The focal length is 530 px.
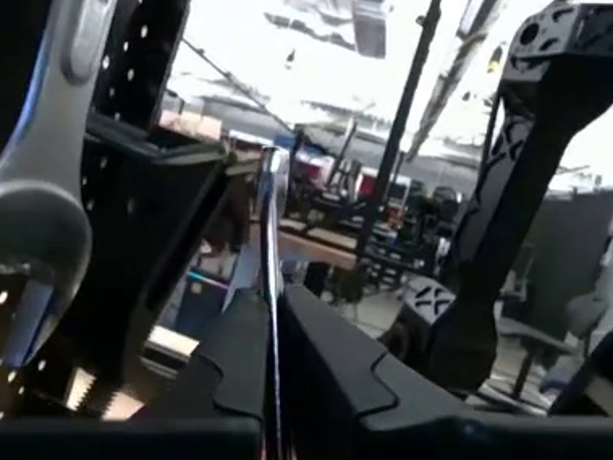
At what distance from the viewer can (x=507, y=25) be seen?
3.424 meters

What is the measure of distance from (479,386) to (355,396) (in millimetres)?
432

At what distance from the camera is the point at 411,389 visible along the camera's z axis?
0.067 metres

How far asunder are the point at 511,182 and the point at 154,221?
34.4 cm

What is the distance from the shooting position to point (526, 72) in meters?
0.419

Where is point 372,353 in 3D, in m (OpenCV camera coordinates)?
(0.009, 0.018, 0.077)

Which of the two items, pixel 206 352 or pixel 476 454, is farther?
pixel 206 352

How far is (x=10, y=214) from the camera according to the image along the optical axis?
0.268 feet

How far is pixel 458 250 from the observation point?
1.508ft

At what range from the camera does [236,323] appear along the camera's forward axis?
8.4 centimetres

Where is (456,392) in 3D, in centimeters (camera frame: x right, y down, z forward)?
(12.2, 13.4, 45.5)

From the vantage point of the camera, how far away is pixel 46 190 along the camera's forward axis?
3.40 inches

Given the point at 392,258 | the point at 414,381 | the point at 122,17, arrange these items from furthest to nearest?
the point at 392,258
the point at 122,17
the point at 414,381

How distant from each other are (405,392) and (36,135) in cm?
6.9

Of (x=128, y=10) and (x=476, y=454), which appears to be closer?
(x=476, y=454)

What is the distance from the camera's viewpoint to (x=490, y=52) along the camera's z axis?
11.513 ft

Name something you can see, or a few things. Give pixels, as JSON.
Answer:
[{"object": "shaft", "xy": [274, 264]}]
